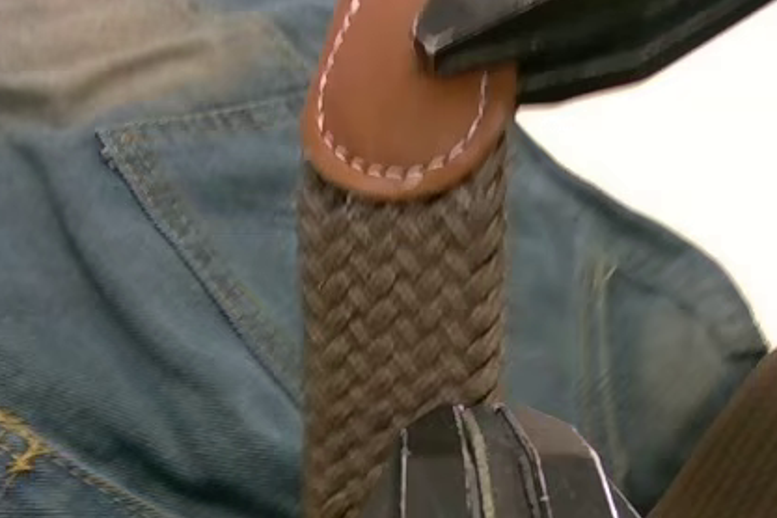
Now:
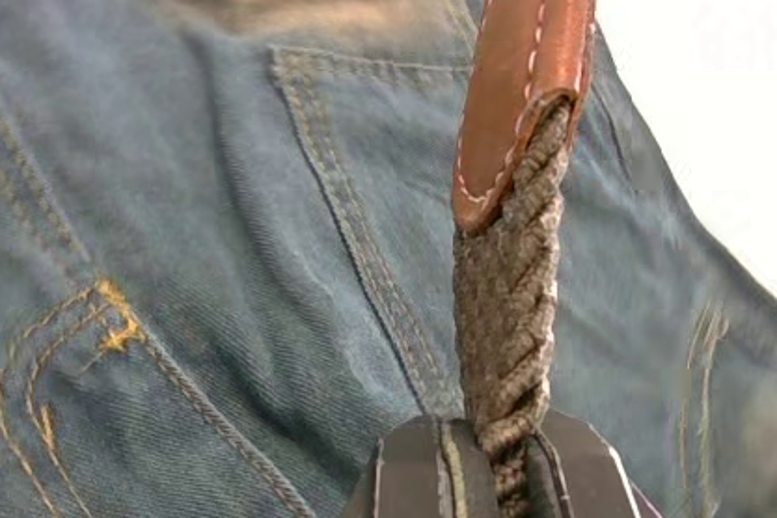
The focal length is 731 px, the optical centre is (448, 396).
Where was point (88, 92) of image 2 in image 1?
out of view
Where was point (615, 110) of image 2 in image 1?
hidden
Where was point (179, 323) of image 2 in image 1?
[77, 428]
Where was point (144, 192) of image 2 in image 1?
[11, 312]
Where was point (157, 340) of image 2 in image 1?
[62, 449]
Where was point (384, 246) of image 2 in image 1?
[260, 291]
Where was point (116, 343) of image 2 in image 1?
[23, 464]
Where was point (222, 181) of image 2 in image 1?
[85, 278]
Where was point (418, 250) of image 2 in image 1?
[294, 285]
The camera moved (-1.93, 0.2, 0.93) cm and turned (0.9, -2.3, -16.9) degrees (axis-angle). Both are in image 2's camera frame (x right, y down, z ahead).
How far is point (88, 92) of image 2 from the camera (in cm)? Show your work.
Same point in image 1: out of view, so can't triangulate
Depth by eye ≈ 20.3 cm
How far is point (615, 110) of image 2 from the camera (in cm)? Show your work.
Same point in image 1: hidden, so can't triangulate
Depth by eye ≈ 32.0 cm
